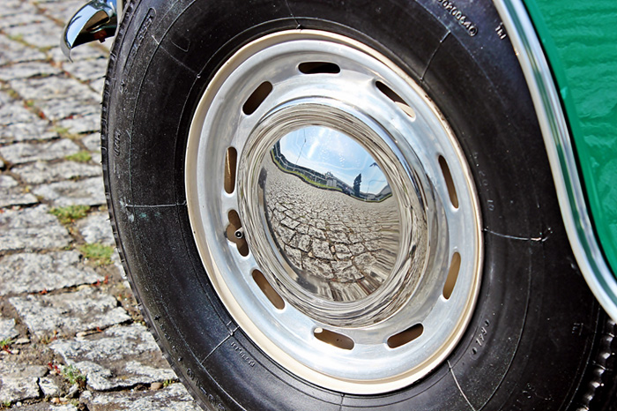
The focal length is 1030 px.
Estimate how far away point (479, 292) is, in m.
0.95
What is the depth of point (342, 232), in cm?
105.6
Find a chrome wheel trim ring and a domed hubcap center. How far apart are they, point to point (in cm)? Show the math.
Chrome wheel trim ring: at (381, 144), depth ≈ 100.7 cm
Domed hubcap center: at (330, 214), depth ≈ 106.0 cm
Difference in the image plane ≈ 8.5 cm
Depth difference = 106.0 - 100.7 = 5.3 cm
Straight-line distance = sqrt(difference in the image plane^2 + depth difference^2) = sqrt(8.5^2 + 5.3^2) = 10.0 cm
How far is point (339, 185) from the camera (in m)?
1.04
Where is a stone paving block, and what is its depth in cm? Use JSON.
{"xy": [116, 357], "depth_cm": 139.9}
